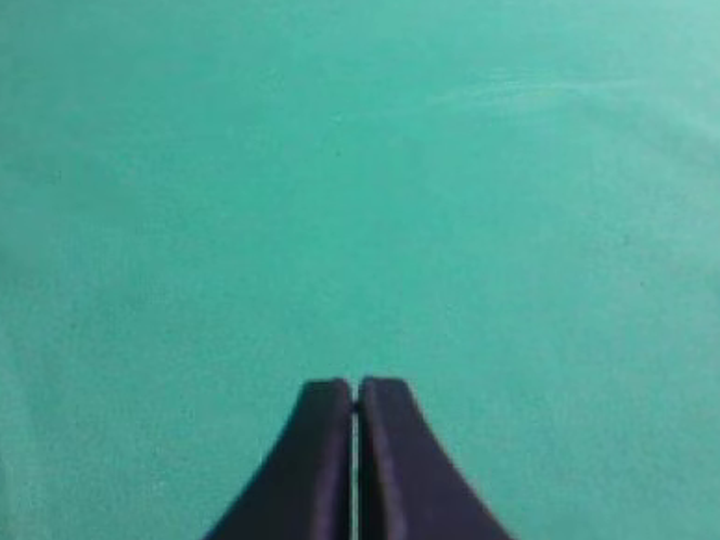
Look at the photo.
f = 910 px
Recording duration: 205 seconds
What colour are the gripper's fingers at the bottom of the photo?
Dark purplish-black
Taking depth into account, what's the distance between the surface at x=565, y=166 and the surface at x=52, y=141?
20.6 centimeters
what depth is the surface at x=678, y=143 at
36.1 centimeters
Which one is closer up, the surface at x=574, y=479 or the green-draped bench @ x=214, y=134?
the surface at x=574, y=479
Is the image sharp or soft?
The image is soft and slightly blurry, with little fine detail.
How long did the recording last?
The recording lasted 205 seconds.
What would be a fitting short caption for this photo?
Gripper over an empty green surface
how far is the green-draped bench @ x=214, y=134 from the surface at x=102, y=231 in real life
6.5 centimeters
